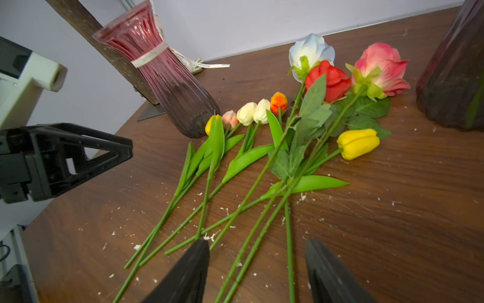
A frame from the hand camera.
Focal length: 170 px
> If a robot asked for the rightmost of the orange tulip @ (x=278, y=100) and the yellow tulip @ (x=357, y=142) picked the orange tulip @ (x=278, y=100), did it make a mistake?
yes
> In the camera image, is it false that the orange tulip @ (x=278, y=100) isn't on the yellow tulip @ (x=357, y=142)'s left?
yes
> Moving straight at a fixed speed, which of the yellow tulip @ (x=357, y=142) or the orange tulip @ (x=278, y=100) would take the camera fewer seconds to touch?
the yellow tulip
> If the true camera distance of the yellow tulip @ (x=357, y=142) were mistakenly recorded as the distance of the orange tulip @ (x=278, y=100), would the recorded value for the orange tulip @ (x=278, y=100) be too low or too high?
too low
